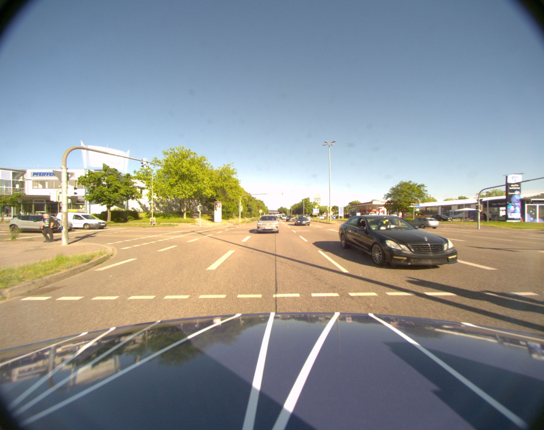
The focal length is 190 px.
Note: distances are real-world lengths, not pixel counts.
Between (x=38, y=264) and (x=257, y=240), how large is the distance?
9262 millimetres

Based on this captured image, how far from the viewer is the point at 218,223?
3529cm

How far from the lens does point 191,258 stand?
7686 mm

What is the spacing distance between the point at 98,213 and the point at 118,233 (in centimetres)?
2666

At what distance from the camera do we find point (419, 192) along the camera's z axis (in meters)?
37.8

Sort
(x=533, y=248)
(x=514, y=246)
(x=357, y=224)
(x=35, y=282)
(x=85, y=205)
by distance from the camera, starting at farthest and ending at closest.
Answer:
(x=85, y=205) > (x=514, y=246) > (x=533, y=248) > (x=357, y=224) > (x=35, y=282)

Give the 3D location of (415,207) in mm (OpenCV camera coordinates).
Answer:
(28667, -1993, 38338)

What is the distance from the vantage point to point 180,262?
7106mm

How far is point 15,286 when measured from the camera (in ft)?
14.4

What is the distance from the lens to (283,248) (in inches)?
377

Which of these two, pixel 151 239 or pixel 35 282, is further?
pixel 151 239

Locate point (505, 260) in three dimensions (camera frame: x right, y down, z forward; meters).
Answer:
(8.13, 1.50, 6.66)

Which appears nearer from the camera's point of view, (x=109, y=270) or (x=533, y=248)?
(x=109, y=270)

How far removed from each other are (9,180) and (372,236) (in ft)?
223

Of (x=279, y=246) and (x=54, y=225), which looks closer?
(x=279, y=246)

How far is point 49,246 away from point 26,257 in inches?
158

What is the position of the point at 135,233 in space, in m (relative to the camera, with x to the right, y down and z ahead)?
(-12.90, 1.50, 17.91)

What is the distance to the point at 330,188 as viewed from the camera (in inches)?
1329

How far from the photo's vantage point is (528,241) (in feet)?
41.5

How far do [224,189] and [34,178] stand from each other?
3814cm

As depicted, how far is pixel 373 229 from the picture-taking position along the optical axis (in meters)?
8.33

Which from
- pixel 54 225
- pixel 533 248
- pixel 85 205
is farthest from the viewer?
pixel 85 205

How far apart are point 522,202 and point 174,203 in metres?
82.9
